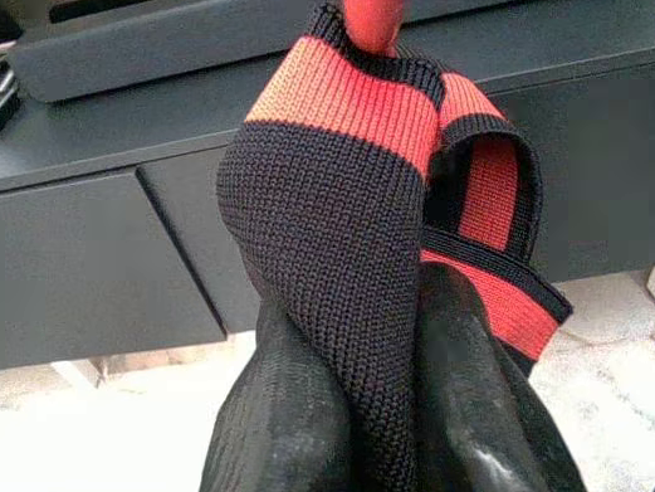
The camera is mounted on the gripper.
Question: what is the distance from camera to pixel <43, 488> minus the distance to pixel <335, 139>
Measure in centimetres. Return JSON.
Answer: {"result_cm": 75}

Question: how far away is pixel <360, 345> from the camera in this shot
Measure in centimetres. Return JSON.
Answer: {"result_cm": 6}

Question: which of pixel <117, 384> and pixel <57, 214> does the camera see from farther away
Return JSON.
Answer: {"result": "pixel <117, 384>"}

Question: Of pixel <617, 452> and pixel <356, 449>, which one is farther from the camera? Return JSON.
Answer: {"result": "pixel <617, 452>"}

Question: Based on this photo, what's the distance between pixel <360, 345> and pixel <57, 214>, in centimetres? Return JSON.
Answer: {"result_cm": 57}

